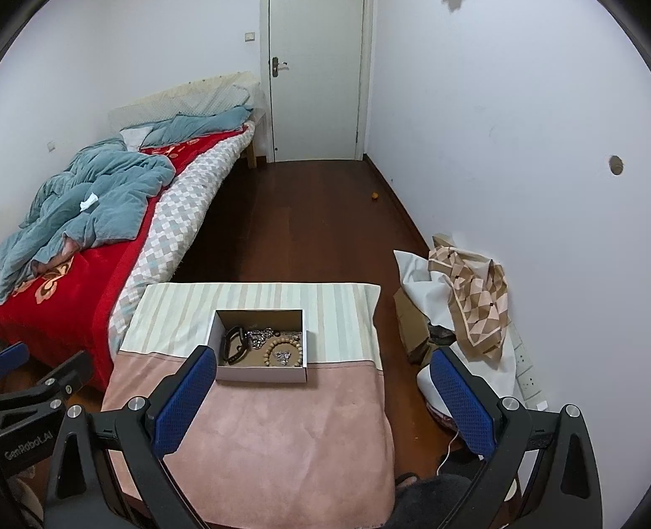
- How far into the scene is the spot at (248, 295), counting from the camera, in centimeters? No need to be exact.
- 59 centimeters
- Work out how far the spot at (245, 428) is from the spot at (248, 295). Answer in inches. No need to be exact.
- 12 inches
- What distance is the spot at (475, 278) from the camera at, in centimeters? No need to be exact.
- 78 centimeters
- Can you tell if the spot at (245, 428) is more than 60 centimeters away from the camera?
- No
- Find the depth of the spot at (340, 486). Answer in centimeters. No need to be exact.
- 30 centimeters
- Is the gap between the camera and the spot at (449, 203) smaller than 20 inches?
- No
